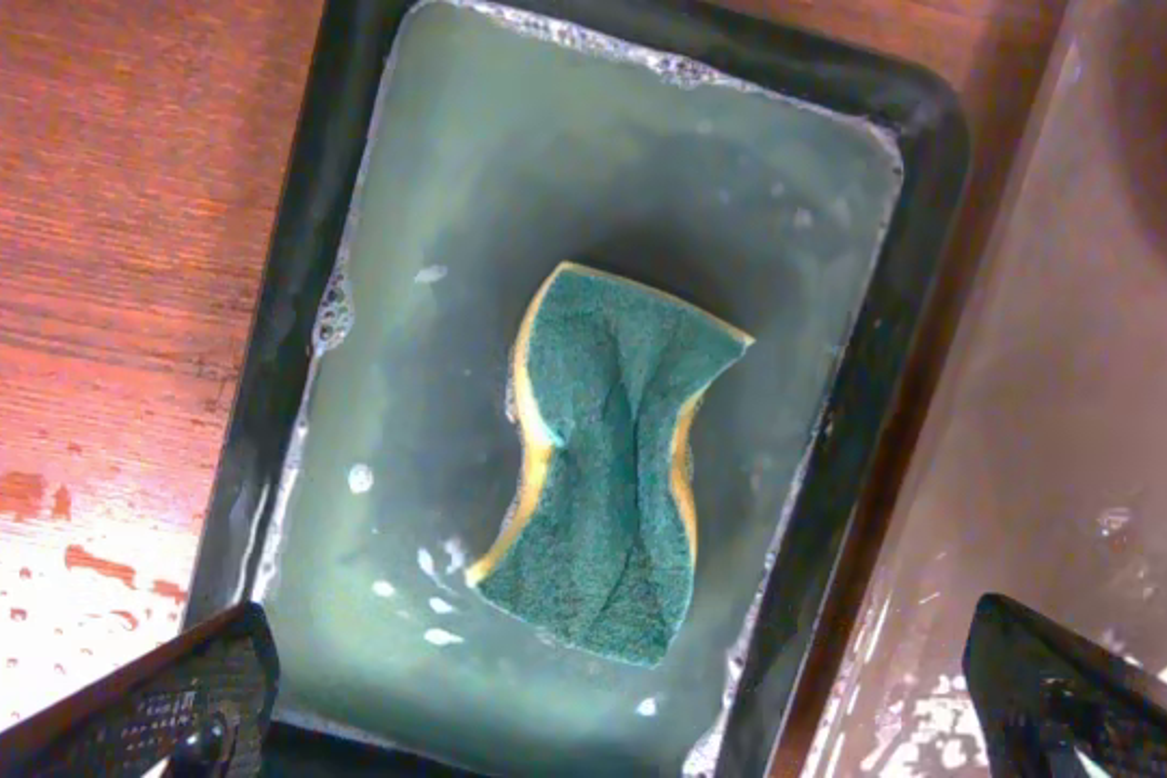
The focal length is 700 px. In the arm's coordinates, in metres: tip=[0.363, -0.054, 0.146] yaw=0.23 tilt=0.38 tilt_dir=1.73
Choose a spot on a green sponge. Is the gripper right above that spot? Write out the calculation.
Green sponge: pixel (606, 467)
Going straight down, the gripper lands at: (612, 466)
Offset right in the picture ≈ -0.002 m
Offset up in the picture ≈ 0.000 m
Picture right, in the arm's axes = (cos(yaw), sin(yaw)) = (cos(0.23), sin(0.23)) = (0.974, 0.228)
Picture up, in the arm's axes = (-sin(yaw), cos(yaw)) = (-0.228, 0.974)
Move = offset right * picture right + offset up * picture up = -0.002 * (0.974, 0.228) + 0.000 * (-0.228, 0.974) = (-0.002, 0.000) m
New position = tip + move = (0.363, -0.054) + (-0.002, 0.000) = (0.361, -0.054) m
Length of the move = sqrt((-0.002)^2 + 0.000^2) = 0.002 m
Lined up (within 0.02 m)? 0.002 < 0.02, so yes
